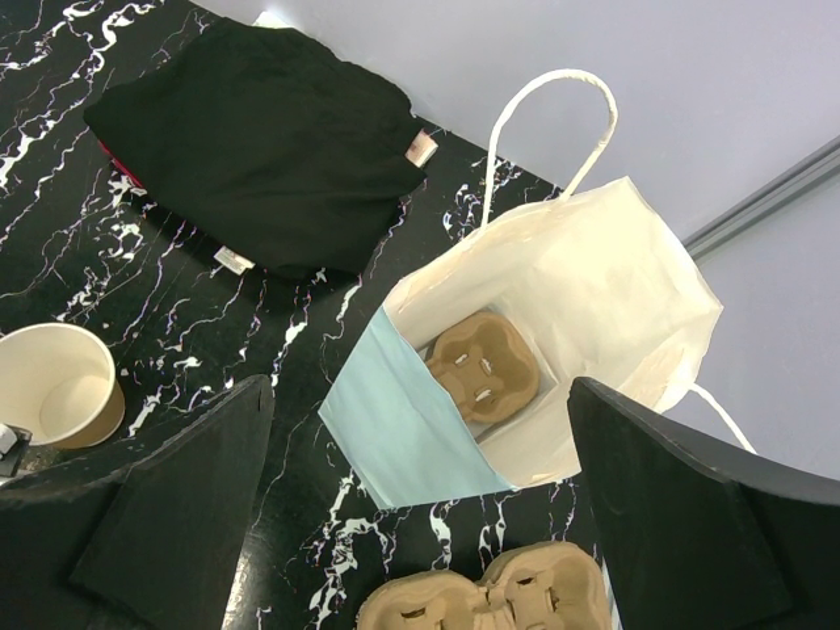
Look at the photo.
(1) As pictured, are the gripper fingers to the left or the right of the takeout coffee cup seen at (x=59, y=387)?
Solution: right
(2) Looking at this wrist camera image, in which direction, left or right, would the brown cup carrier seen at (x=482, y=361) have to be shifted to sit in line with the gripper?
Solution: left
